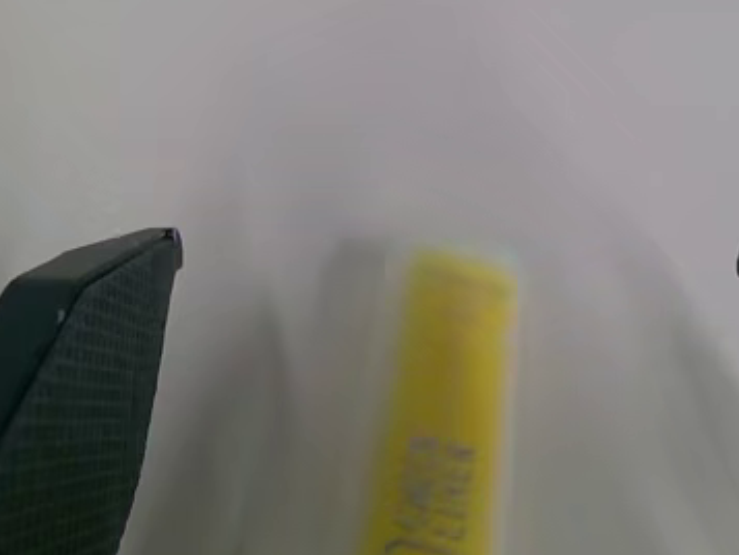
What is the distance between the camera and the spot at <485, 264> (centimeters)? 13.9 cm
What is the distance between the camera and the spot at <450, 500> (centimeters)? 11.4 cm
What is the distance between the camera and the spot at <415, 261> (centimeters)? 13.7 cm
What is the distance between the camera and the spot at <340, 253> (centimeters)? 13.5 cm
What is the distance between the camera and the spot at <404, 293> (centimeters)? 13.4 cm
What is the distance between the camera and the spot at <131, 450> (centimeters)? 8.7 cm
